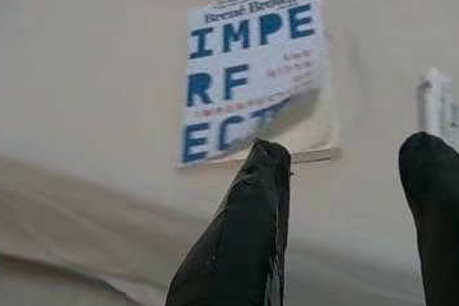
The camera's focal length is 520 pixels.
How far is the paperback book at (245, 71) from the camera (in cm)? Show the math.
Real size ≈ 14.1 cm
Edges: (186, 74), (329, 69)
Size in pixels = √((329 − 186)² + (74 − 69)²) = 143 px
Distance = focal length × real size / size in pixels = 520 × 14.1 / 143 = 51.3 cm
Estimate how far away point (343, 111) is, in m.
0.487
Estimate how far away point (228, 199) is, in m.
0.083
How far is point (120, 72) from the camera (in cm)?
52.6
